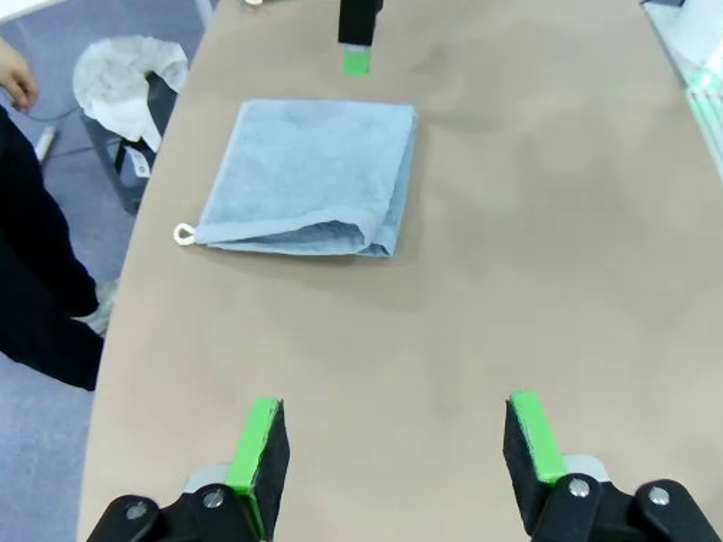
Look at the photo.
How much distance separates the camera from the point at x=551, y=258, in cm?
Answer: 42.5
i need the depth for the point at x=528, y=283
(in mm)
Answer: 417
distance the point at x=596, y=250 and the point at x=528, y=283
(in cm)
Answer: 7.3
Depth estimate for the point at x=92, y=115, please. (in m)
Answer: 1.253
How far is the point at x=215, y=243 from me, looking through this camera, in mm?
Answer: 465
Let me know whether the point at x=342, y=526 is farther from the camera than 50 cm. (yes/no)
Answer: no
